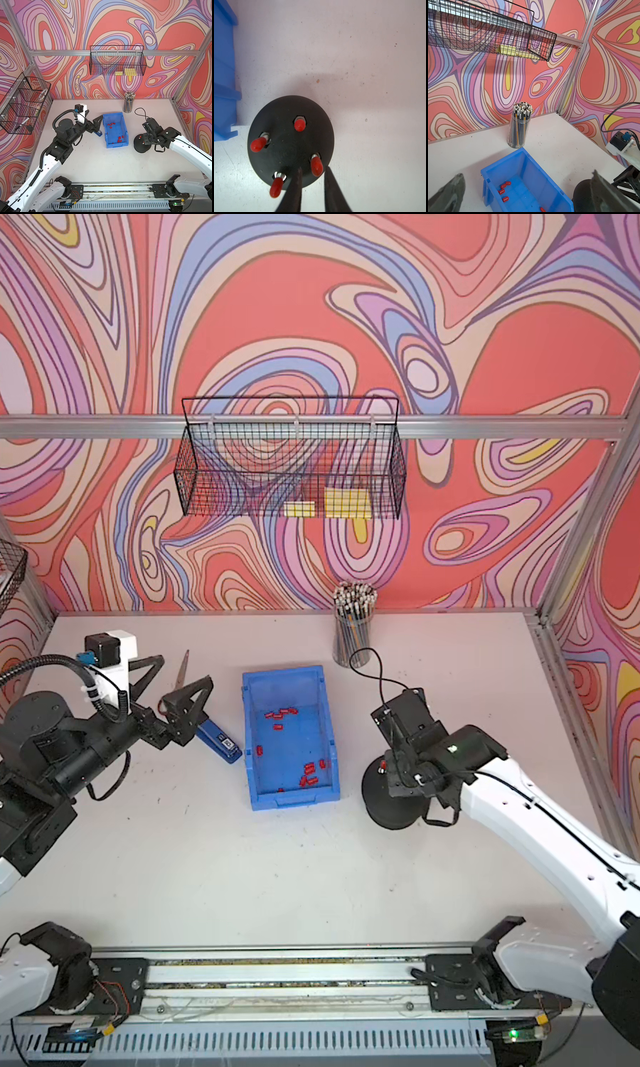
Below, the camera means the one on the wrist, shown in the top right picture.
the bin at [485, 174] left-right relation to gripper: left
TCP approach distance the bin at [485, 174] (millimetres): 166
